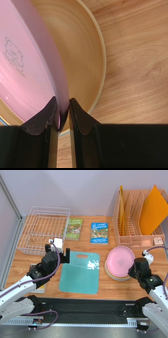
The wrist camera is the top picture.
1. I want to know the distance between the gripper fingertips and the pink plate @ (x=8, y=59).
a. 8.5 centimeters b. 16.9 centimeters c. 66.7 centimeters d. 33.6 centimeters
a.
